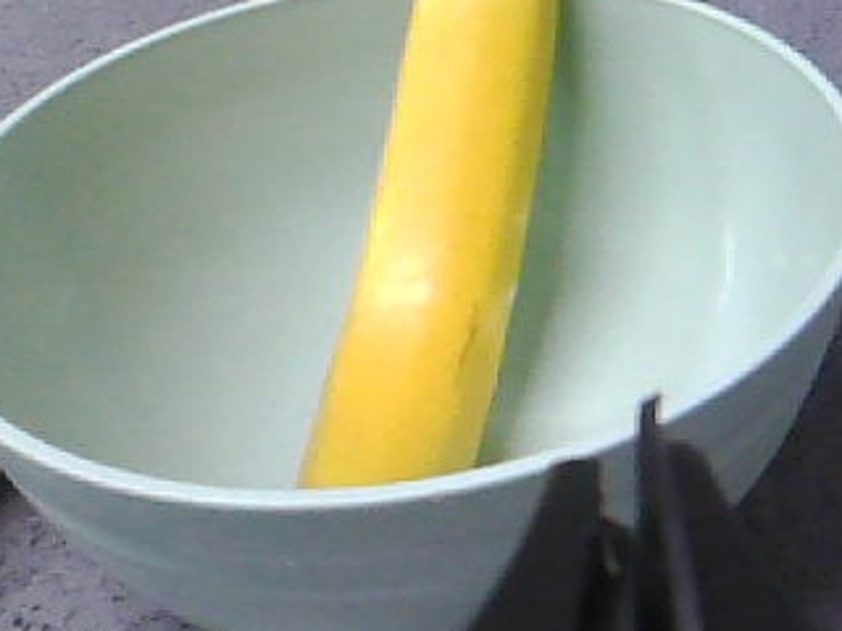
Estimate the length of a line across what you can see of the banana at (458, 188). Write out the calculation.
True span ≈ 3.9 cm
Endpoints: (382, 170), (533, 206)
Span in the image = √((533 − 382)² + (206 − 170)²) = 155 px
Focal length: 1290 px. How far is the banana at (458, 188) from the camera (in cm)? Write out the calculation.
Distance from the camera = focal length × true span ÷ span in the image = 1290 × 3.9 ÷ 155 = 32.5 cm
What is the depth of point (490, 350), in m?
0.316
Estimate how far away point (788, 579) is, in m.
0.304
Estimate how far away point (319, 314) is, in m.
0.360
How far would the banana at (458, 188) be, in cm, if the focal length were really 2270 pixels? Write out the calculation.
Distance from the camera = focal length × true span ÷ span in the image = 2270 × 3.9 ÷ 155 = 57.1 cm
